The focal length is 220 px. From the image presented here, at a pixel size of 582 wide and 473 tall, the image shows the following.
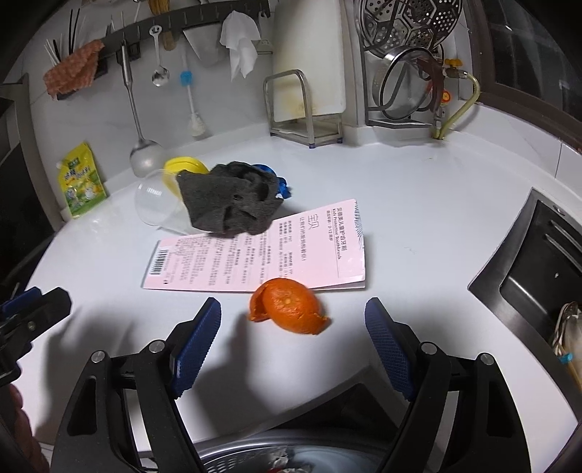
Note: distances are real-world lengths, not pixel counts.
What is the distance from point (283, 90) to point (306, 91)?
0.126m

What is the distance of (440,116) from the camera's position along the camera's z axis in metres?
0.408

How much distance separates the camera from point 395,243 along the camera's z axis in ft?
0.573

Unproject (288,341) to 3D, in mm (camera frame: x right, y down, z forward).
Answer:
(-2, 54, 122)

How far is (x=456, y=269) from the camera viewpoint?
0.467 feet

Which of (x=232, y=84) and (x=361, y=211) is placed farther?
(x=232, y=84)

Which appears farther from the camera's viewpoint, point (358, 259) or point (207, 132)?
point (207, 132)

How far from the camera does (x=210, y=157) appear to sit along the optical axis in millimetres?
471

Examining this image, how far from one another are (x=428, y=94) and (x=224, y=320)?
535 millimetres

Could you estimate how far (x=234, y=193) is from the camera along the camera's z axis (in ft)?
0.549

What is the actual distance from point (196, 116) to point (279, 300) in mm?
541

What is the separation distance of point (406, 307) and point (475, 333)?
0.178ft

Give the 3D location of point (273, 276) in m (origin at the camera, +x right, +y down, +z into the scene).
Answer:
(-0.012, 0.018, 0.146)

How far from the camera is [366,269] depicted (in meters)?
0.158

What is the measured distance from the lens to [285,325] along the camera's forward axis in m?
0.118

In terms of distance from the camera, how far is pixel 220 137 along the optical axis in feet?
1.693

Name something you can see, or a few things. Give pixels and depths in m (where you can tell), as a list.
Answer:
- metal bin (255, 451)
- orange citrus peel (289, 306): 0.115 m
- steel sink (538, 269)

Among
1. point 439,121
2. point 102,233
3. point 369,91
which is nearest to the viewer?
point 102,233
